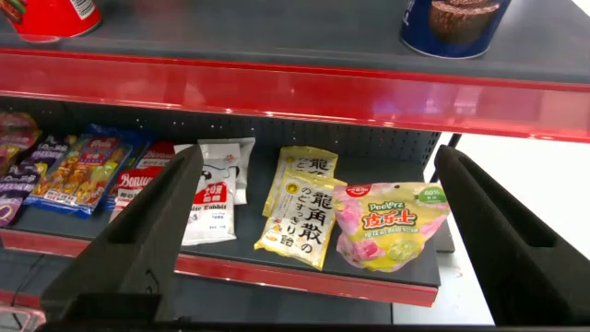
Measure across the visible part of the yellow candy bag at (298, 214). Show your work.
True span ≈ 12.1 cm
Endpoints: (273, 206), (332, 226)
Apparent span = √((332 − 273)² + (226 − 206)²) = 62 px
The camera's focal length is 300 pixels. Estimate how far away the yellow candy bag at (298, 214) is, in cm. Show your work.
Distance = focal length × true span / apparent span = 300 × 12.1 / 62 = 58.5 cm
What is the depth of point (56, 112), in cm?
75.6
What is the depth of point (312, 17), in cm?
26.3
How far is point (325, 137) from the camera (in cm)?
70.6
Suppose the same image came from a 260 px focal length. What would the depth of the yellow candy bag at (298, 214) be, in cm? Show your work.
Distance = focal length × true span / apparent span = 260 × 12.1 / 62 = 50.7 cm
